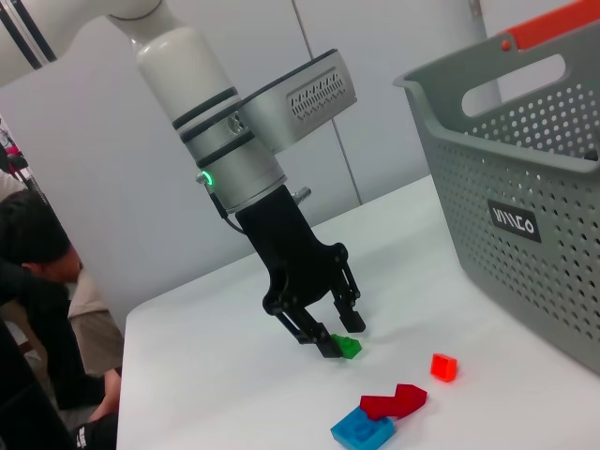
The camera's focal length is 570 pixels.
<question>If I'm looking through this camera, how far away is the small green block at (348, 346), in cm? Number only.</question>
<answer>49.6</answer>
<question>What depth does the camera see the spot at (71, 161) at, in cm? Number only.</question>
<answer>73.9</answer>
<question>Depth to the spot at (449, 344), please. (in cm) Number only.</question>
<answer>46.7</answer>
